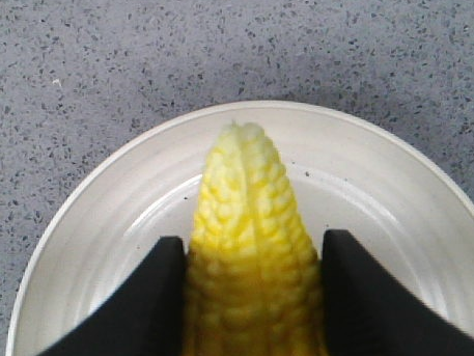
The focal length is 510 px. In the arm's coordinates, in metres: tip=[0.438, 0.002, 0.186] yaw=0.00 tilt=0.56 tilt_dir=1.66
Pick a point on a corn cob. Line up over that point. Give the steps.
Corn cob: pixel (254, 352)
Spot straight below the gripper: (254, 268)
Offset right in the image ≈ 0.001 m
Offset up in the image ≈ -0.015 m
Image right, in the arm's axes = (cos(yaw), sin(yaw)) = (cos(0.00), sin(0.00)) = (1.000, 0.000)
Image up, in the arm's axes = (-sin(yaw), cos(yaw)) = (0.000, 1.000)
Move = offset right * image right + offset up * image up = 0.001 * (1.000, 0.000) + (-0.015) * (0.000, 1.000) = (0.001, -0.015) m
Goal = tip + move = (0.438, 0.002) + (0.001, -0.015) = (0.439, -0.013) m
Distance to move = sqrt(0.001^2 + (-0.015)^2) = 0.015 m
Lined up to begin with (within 0.02 m)? 0.015 < 0.02, so yes
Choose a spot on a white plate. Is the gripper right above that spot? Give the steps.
White plate: pixel (360, 181)
Spot straight below the gripper: (254, 268)
Offset right in the image ≈ 0.042 m
Offset up in the image ≈ 0.030 m
Image right, in the arm's axes = (cos(yaw), sin(yaw)) = (cos(0.00), sin(0.00)) = (1.000, 0.000)
Image up, in the arm's axes = (-sin(yaw), cos(yaw)) = (0.000, 1.000)
Move = offset right * image right + offset up * image up = 0.042 * (1.000, 0.000) + 0.030 * (0.000, 1.000) = (0.042, 0.030) m
Goal = tip + move = (0.438, 0.002) + (0.042, 0.030) = (0.480, 0.032) m
Distance to move = sqrt(0.042^2 + 0.030^2) = 0.052 m
Lined up (within 0.02 m)? 0.052 >= 0.02, so no
